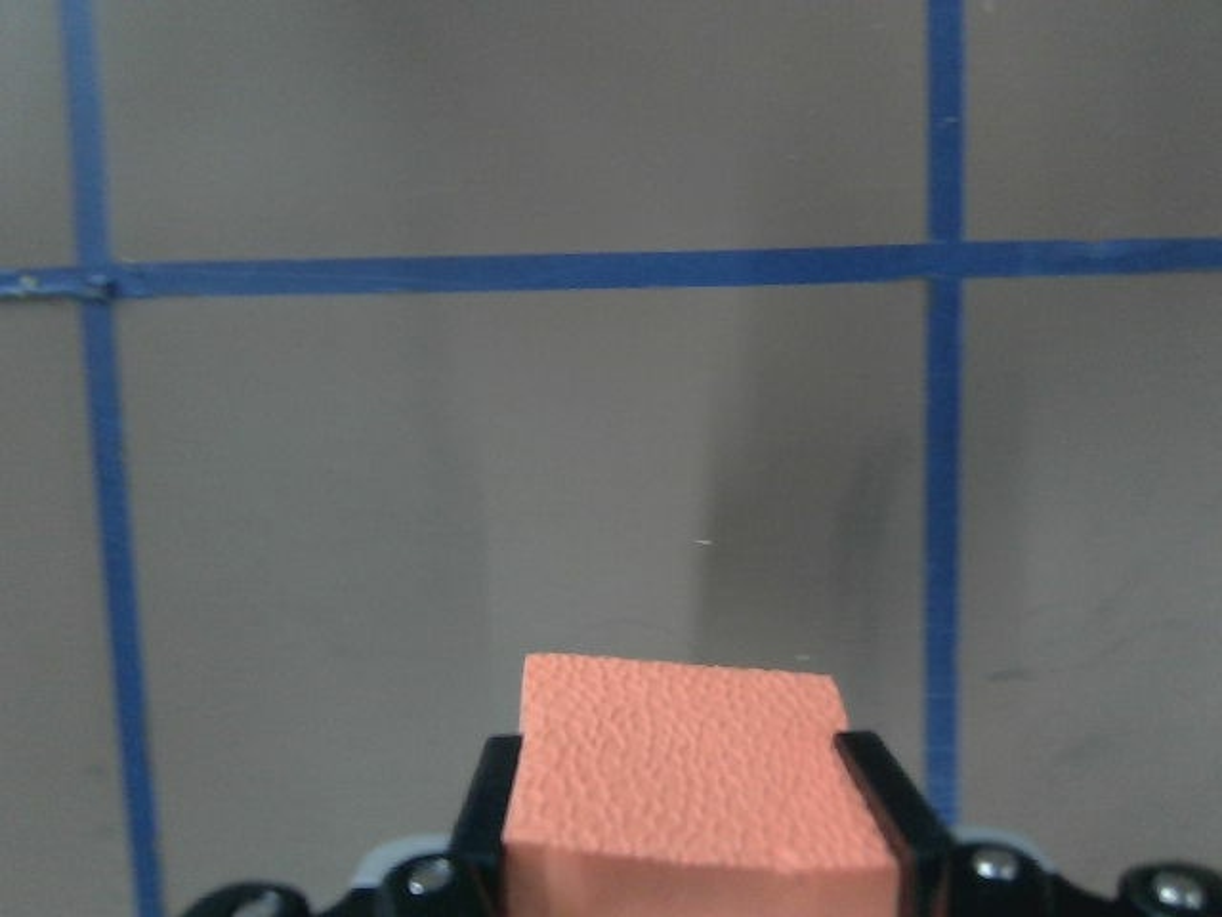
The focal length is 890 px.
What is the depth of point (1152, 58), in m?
0.24
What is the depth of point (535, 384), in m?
0.26
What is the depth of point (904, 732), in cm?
26.1
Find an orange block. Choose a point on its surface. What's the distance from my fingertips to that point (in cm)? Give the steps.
Where the fingertips would meet: pixel (680, 781), depth ~ 16.0 cm
Orange block: pixel (684, 791), depth ~ 13.0 cm
Forward = object depth - fingertip depth = 13.0 - 16.0 = -3.0 cm
Right of the fingertips ~ -0.2 cm
Down from the fingertips ~ -0.9 cm
Total distance = sqrt(forward**2 + right**2 + down**2) = sqrt((-3.0)**2 + (-0.2)**2 + (-0.9)**2) = 3.1 cm
